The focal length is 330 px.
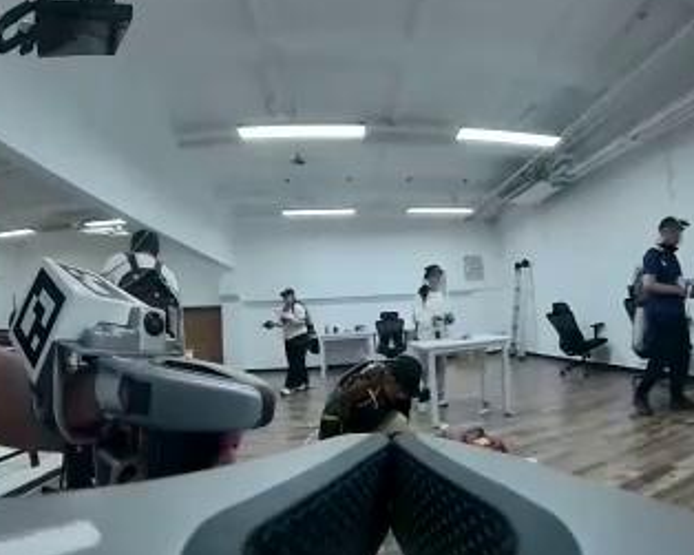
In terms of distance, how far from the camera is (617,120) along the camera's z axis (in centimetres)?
289.6

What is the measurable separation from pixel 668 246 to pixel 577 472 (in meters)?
2.041

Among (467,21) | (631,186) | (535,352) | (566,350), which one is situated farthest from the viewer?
(535,352)

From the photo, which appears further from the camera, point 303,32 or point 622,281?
point 622,281

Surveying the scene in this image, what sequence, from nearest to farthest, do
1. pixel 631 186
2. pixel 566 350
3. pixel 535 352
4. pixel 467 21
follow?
1. pixel 467 21
2. pixel 631 186
3. pixel 566 350
4. pixel 535 352

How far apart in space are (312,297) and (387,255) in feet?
4.870

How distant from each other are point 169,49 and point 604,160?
4.913m

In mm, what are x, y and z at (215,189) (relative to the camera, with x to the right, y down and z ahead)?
(-2185, -1443, 5354)

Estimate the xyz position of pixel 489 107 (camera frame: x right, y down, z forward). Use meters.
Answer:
(1.713, -2.116, 3.624)

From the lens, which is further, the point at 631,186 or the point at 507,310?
the point at 507,310

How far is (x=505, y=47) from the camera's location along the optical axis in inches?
107.18

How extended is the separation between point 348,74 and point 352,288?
11.236ft

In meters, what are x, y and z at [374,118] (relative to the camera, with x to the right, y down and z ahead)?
(0.316, -2.008, 3.980)

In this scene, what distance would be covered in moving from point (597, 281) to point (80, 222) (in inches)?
326.38

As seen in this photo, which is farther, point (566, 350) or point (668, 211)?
point (566, 350)

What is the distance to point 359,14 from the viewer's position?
2.533 meters

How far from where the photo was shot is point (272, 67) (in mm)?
3145

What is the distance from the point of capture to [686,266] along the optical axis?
2400 mm

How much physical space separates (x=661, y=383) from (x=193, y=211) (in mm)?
6264

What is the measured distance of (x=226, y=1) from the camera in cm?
235.1

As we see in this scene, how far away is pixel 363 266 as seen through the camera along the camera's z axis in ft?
18.884

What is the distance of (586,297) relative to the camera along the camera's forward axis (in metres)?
3.953

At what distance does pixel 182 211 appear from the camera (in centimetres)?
431.4
